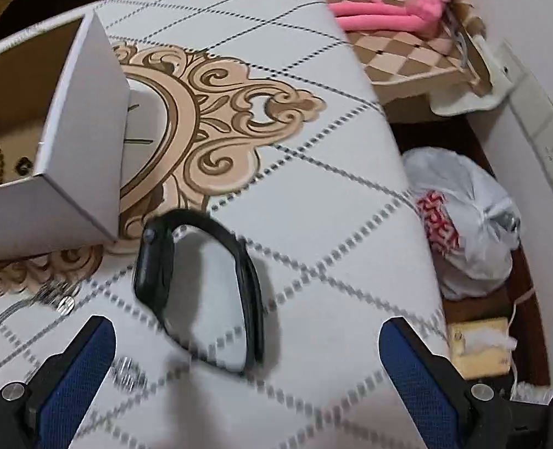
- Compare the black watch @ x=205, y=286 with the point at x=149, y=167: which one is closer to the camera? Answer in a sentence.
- In the depth comparison of the black watch @ x=205, y=286 and the point at x=149, y=167, the closer one is the black watch @ x=205, y=286.
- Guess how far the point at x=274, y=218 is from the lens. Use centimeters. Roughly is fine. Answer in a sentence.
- The point at x=274, y=218 is at a depth of 17 centimeters.
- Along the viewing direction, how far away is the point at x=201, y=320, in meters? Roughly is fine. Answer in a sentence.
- From where the picture was taken, the point at x=201, y=320 is about 0.15 meters away.
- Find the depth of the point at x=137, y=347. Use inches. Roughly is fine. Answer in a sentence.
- Relative to the camera, the point at x=137, y=347 sits at a depth of 6 inches.
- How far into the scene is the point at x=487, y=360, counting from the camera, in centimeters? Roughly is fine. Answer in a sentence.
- The point at x=487, y=360 is at a depth of 45 centimeters.
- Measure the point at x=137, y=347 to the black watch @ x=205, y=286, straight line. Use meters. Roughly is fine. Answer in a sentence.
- Between the point at x=137, y=347 and the black watch @ x=205, y=286, the distance is 0.04 meters.
